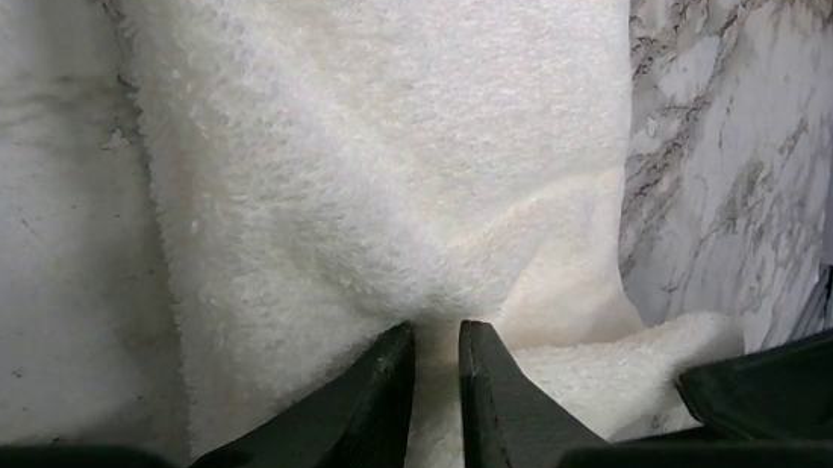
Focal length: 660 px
the white towel seen at (x=380, y=21) forward offset from fingertips along the approach axis:
0.029 meters
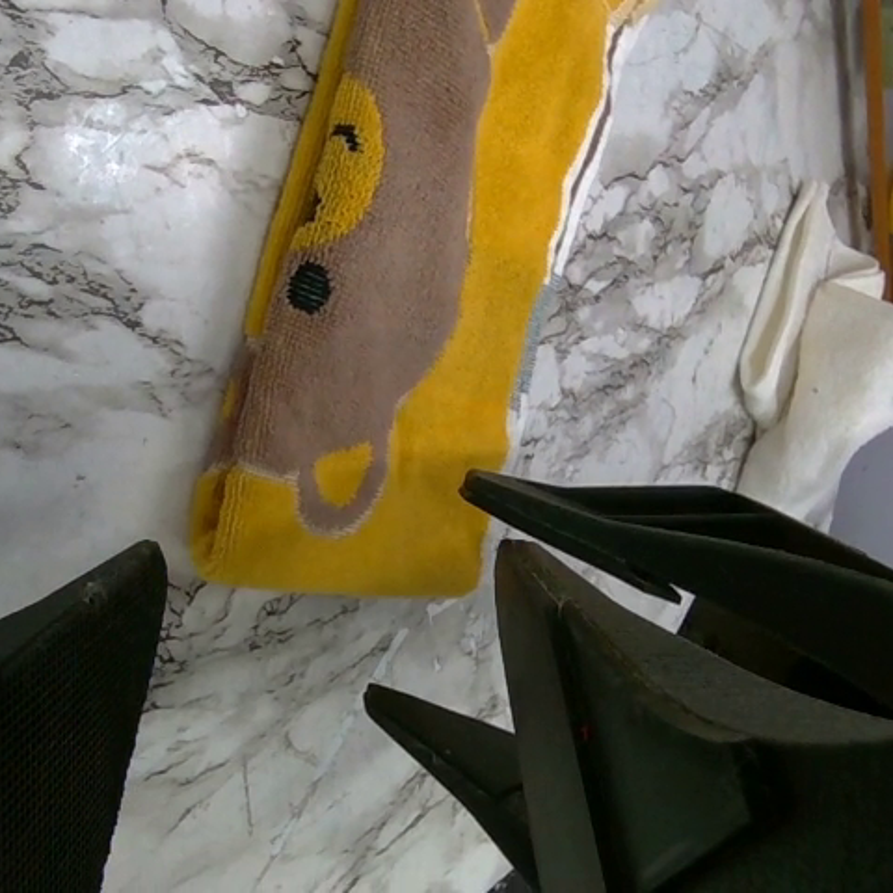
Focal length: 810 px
the mustard-yellow terry towel seen at (x=456, y=116) forward offset from fingertips along the approach axis:
0.131 meters
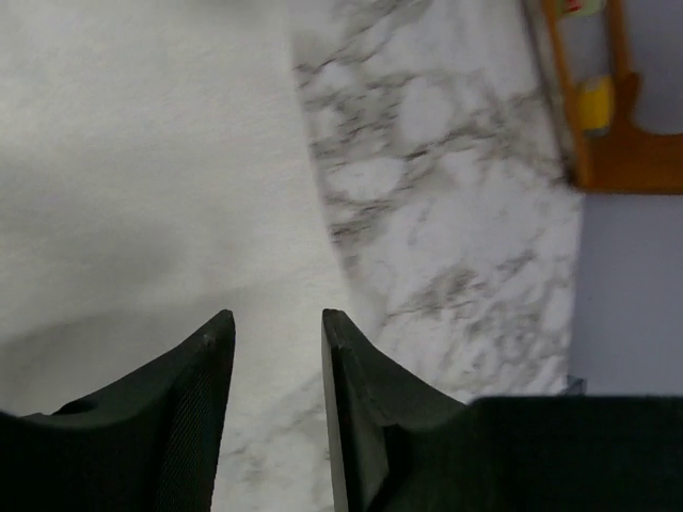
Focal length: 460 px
the white towel seen at (x=77, y=146) forward offset from fingertips along the approach axis:
0.053 meters
